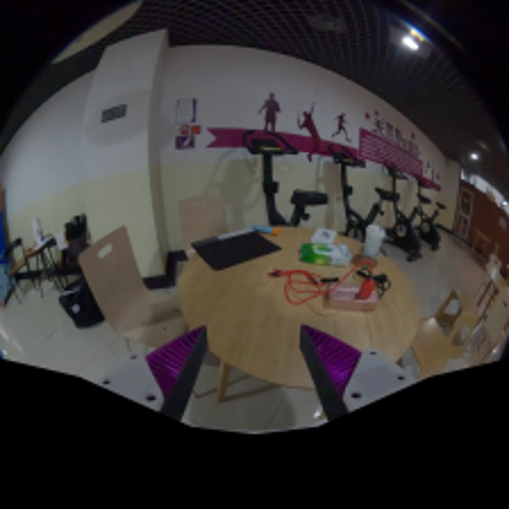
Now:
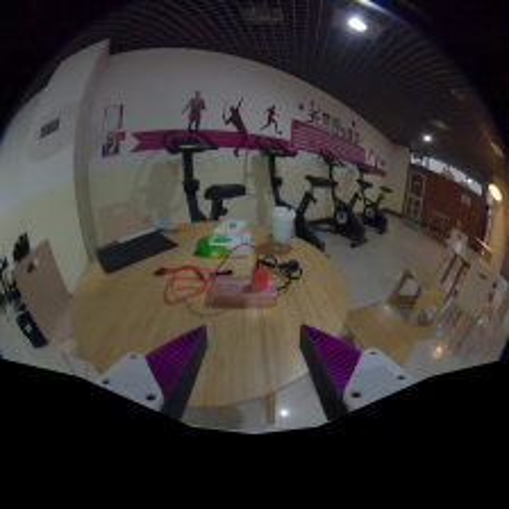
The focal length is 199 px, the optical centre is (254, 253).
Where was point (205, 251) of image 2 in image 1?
[311, 257]
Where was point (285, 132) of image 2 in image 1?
[354, 141]
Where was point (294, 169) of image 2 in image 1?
[360, 177]
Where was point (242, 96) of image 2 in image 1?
[313, 102]
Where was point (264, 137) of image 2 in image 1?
[336, 144]
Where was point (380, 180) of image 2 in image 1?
[435, 195]
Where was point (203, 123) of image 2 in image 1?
[278, 126]
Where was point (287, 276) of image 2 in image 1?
[380, 287]
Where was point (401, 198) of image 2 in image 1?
[452, 215]
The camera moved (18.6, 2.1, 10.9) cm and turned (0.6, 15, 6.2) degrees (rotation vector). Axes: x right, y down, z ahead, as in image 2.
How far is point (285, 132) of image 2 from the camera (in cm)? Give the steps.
In image 1: (354, 141)
Lens distortion: too large to triangulate
Depth ≈ 248.4 cm
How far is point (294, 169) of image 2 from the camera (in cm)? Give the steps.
In image 1: (360, 177)
Lens distortion: too large to triangulate
Depth ≈ 286.1 cm
